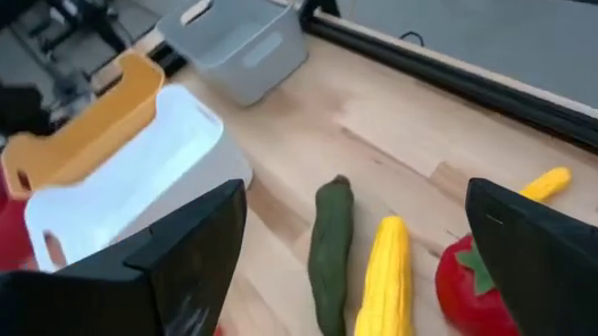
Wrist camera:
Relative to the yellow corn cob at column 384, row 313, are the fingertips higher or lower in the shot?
higher
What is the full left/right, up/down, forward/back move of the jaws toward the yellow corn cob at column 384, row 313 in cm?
right: 3.1; down: 14.5; forward: 9.4
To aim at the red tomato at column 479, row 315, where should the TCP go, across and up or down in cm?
right: 8.0; down: 11.9
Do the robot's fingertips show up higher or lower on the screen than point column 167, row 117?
lower
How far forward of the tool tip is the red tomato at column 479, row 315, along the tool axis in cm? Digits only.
6.8
